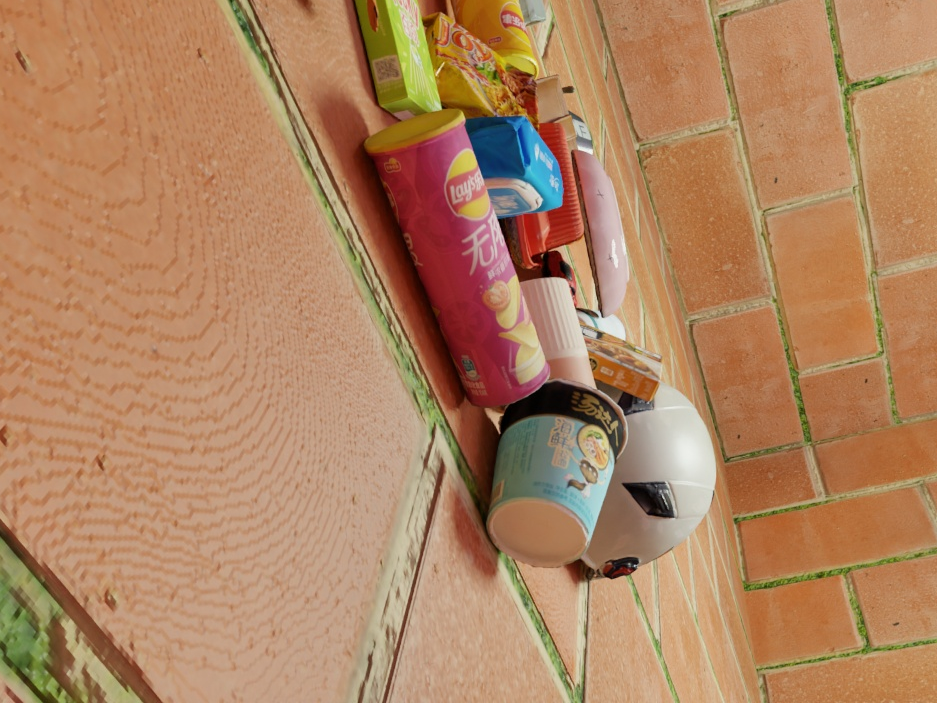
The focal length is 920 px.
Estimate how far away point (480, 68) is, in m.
0.81
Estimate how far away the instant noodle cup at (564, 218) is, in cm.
97.4
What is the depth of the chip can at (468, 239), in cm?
67.0
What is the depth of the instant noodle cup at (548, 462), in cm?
72.4
